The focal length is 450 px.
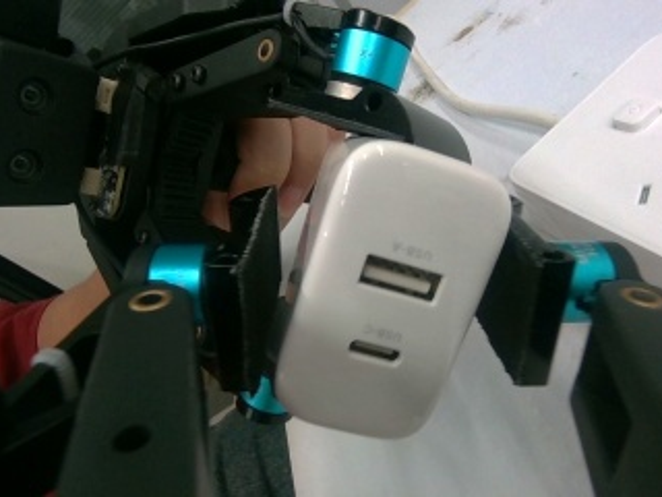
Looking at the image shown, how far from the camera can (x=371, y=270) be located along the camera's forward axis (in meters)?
0.085

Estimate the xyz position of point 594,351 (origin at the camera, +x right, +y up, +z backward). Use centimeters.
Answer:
(4.5, -1.7, -7.6)

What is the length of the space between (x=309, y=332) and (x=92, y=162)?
0.119m

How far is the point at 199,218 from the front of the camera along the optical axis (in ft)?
0.511

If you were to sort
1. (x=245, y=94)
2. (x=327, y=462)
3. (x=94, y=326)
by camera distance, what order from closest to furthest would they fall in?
(x=94, y=326) < (x=245, y=94) < (x=327, y=462)

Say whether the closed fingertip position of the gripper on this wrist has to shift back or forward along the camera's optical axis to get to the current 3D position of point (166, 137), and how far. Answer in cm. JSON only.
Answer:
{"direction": "forward", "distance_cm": 3.3}

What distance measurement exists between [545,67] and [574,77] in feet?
0.088

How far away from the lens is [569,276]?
0.272 feet

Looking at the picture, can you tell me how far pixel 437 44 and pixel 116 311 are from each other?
36.9 centimetres

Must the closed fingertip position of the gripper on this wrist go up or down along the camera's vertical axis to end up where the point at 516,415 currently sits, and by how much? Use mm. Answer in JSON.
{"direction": "down", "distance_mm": 49}

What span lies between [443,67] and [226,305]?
0.309 metres

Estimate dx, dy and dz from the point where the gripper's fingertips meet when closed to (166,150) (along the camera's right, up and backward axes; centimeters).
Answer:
(-6.3, 4.0, -3.3)

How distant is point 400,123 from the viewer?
12.4 cm

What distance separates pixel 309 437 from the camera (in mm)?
205

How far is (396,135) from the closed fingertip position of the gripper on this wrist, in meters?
0.043

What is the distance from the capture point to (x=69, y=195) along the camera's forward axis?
0.158 meters

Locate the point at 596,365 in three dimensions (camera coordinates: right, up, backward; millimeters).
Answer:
(45, -20, -74)

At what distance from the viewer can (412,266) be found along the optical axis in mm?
84

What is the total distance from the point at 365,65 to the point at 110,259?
100mm

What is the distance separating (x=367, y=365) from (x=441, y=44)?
346 mm

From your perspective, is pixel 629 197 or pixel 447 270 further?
pixel 629 197

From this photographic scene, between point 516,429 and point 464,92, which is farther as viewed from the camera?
point 464,92

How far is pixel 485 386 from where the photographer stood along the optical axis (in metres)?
0.166

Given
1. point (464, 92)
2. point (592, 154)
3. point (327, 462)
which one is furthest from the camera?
point (464, 92)

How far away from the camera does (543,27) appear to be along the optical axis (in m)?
0.287

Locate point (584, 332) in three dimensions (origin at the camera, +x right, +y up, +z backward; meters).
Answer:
(0.087, -0.029, -0.154)

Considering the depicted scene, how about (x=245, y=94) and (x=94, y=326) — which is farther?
(x=245, y=94)
